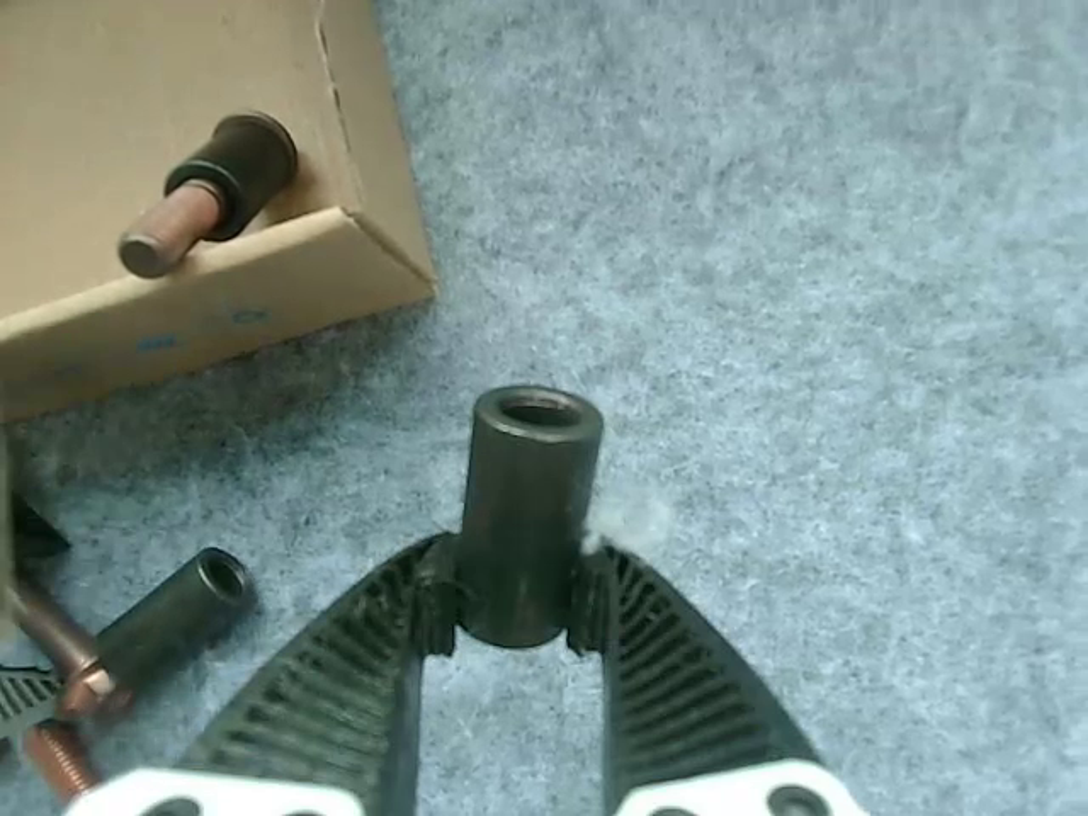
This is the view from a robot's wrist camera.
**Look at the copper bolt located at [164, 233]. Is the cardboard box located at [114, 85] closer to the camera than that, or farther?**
farther

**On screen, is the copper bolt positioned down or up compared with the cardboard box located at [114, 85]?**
down

